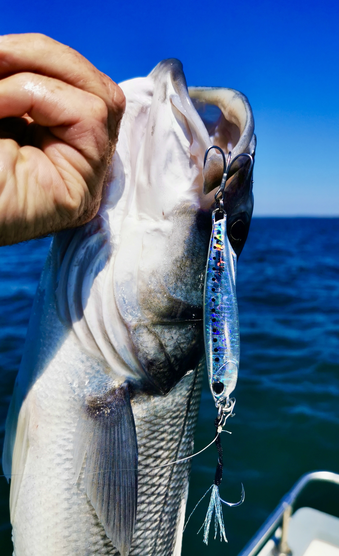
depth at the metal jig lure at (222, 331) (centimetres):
20.6
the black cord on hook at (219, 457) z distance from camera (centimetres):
21.9
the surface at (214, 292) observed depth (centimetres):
20.7
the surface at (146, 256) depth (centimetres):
21.4
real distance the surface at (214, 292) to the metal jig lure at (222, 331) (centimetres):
1.5
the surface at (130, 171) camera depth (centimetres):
22.0
